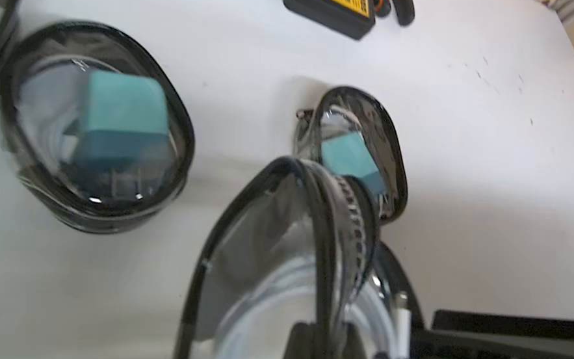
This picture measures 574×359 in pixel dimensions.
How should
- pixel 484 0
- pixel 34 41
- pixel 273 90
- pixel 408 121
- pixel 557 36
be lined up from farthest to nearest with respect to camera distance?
pixel 557 36
pixel 484 0
pixel 408 121
pixel 273 90
pixel 34 41

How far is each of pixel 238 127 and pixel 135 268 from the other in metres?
0.10

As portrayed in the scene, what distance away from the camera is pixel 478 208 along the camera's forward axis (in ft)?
1.30

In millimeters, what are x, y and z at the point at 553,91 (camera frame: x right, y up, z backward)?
(380, 116, -577)

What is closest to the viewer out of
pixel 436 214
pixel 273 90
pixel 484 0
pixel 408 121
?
pixel 273 90

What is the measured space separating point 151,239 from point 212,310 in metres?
0.11

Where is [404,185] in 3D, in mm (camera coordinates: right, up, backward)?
(84, -3, -308)

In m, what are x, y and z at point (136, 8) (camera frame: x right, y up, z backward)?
(-0.103, 0.111, -0.295)

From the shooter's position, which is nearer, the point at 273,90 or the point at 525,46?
the point at 273,90

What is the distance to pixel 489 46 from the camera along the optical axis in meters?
0.54

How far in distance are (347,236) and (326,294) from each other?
1.9 cm

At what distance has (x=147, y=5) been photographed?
300 millimetres

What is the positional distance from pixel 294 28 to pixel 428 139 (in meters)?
0.16

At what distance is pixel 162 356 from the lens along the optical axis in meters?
0.23

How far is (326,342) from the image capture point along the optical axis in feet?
0.30

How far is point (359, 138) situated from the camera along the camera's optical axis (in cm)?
31.0

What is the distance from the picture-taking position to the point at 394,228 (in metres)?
0.34

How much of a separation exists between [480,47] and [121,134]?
46.6 centimetres

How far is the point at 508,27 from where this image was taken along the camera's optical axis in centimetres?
59.2

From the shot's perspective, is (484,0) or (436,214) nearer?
(436,214)

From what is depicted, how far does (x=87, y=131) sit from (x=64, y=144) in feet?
0.07

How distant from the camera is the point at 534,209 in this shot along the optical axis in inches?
17.38

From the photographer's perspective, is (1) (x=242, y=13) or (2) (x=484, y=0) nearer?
(1) (x=242, y=13)
